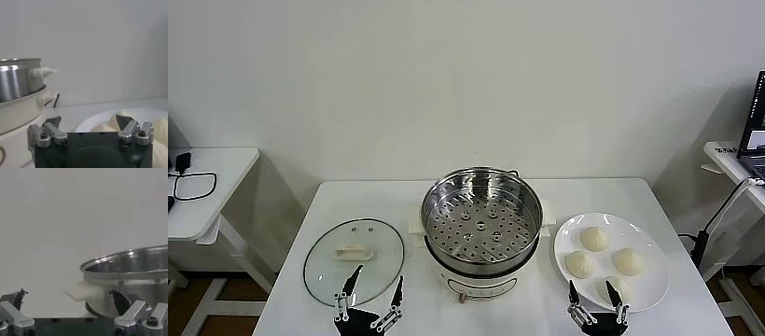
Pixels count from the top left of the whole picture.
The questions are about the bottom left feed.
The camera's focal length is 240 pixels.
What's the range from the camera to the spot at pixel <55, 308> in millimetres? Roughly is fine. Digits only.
741
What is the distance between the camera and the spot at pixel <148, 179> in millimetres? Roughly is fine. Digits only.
812
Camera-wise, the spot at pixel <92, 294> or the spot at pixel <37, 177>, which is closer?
spot at pixel <92, 294>
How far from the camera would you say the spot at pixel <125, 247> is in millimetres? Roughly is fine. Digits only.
800
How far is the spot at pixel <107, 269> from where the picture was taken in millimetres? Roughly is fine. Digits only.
528
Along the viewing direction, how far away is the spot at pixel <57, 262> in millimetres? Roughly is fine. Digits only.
732
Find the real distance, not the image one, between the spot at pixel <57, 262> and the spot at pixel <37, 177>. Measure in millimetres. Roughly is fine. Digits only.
266
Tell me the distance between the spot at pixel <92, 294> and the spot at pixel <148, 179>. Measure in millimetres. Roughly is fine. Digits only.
576
